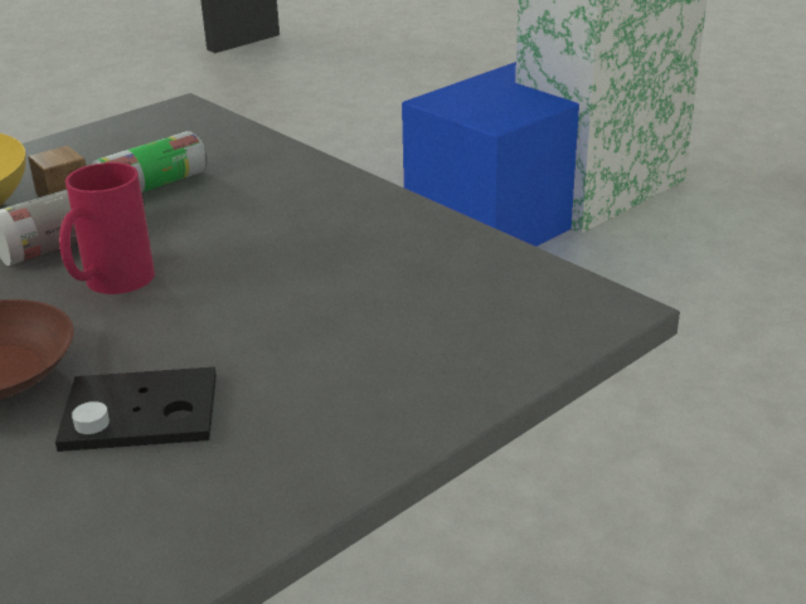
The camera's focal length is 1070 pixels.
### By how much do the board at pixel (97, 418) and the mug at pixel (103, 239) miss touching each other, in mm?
139

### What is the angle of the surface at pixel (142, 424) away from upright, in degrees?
90

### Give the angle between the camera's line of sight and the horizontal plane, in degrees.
31

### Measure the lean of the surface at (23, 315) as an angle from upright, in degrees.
40

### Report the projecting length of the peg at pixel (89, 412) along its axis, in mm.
12

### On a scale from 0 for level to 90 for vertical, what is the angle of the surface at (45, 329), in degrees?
43

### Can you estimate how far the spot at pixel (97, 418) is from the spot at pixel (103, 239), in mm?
244

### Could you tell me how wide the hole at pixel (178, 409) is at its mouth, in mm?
25

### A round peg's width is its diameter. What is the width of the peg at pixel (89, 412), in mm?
28

